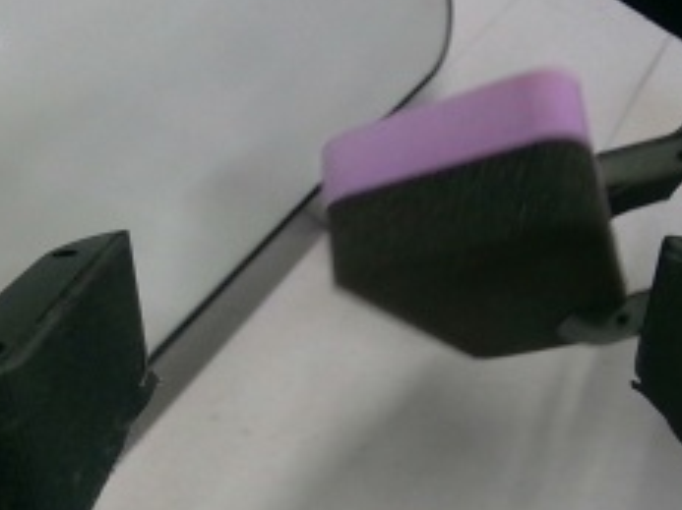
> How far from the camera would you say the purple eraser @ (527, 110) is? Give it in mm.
About 134 mm
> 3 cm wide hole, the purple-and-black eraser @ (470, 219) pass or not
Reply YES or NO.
NO
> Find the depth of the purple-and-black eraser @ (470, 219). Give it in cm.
About 13.5 cm
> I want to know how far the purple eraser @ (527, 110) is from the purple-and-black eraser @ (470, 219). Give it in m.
About 0.026 m
